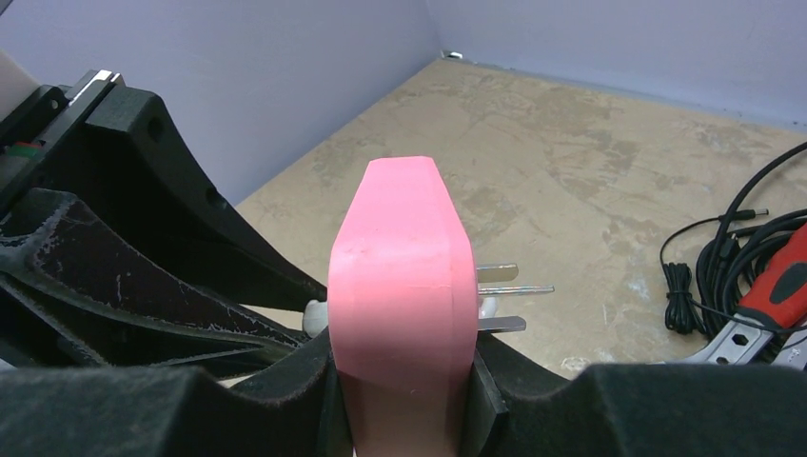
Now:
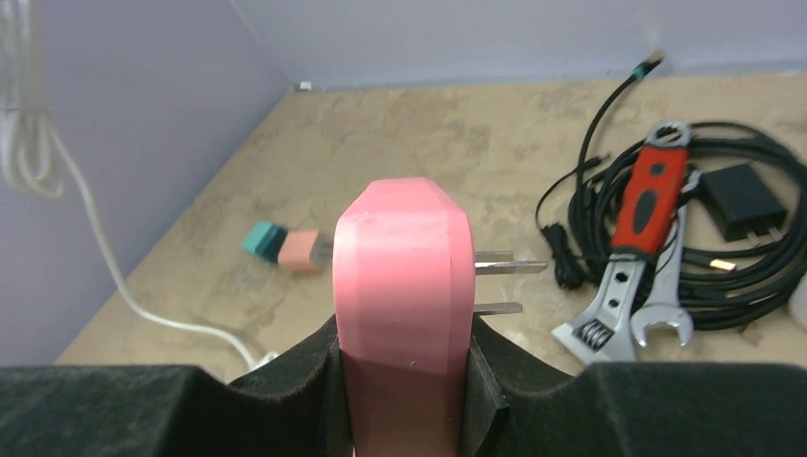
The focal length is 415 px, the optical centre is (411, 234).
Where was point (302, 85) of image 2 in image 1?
[453, 53]
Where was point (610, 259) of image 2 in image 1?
[733, 318]
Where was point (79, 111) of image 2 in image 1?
[265, 33]
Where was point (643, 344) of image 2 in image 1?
hidden
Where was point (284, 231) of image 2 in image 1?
hidden
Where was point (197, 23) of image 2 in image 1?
out of view
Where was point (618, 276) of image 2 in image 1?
[736, 337]
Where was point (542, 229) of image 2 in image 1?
[665, 265]
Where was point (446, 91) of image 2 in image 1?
[601, 98]
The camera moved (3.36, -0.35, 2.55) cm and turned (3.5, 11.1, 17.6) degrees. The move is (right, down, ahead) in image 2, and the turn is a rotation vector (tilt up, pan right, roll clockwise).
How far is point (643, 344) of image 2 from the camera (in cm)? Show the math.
Same point in image 1: hidden, so can't triangulate
Depth by eye ~ 26.2 cm
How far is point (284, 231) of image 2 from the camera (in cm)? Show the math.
Same point in image 1: hidden, so can't triangulate
Depth by eye ~ 47.4 cm
